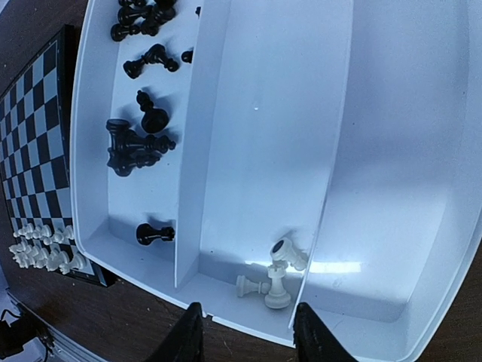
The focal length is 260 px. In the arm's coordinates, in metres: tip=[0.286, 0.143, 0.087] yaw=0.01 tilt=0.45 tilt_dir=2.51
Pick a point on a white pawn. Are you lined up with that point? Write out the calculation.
White pawn: at (245, 286)
Going straight down, the gripper lands at: (285, 254)
Error right in the image ≈ -0.027 m
Error up in the image ≈ -0.031 m
Image right, in the arm's axes = (cos(yaw), sin(yaw)) = (cos(0.01), sin(0.01)) = (1.000, 0.010)
Image up, in the arm's axes = (-sin(yaw), cos(yaw)) = (-0.010, 1.000)
Move = error right × image right + error up × image up = -0.027 × (1.000, 0.010) + (-0.031) × (-0.010, 1.000) = (-0.027, -0.031) m
Target = tip + move = (0.286, 0.143) + (-0.027, -0.031) = (0.259, 0.112) m
Length of the move = √((-0.027)² + (-0.031)²) = 0.041 m
Lined up (within 0.02 m)? 0.041 ≥ 0.02, so no
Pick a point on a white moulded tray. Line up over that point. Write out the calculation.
White moulded tray: at (313, 142)
Going straight down, the gripper lands at: (285, 254)
Error right in the image ≈ 0.014 m
Error up in the image ≈ 0.066 m
Image right, in the arm's axes = (cos(yaw), sin(yaw)) = (cos(0.01), sin(0.01)) = (1.000, 0.010)
Image up, in the arm's axes = (-sin(yaw), cos(yaw)) = (-0.010, 1.000)
Move = error right × image right + error up × image up = 0.014 × (1.000, 0.010) + 0.066 × (-0.010, 1.000) = (0.013, 0.066) m
Target = tip + move = (0.286, 0.143) + (0.013, 0.066) = (0.299, 0.209) m
Length of the move = √(0.013² + 0.066²) = 0.067 m
Lined up before the move (within 0.02 m)? 0.067 ≥ 0.02, so no
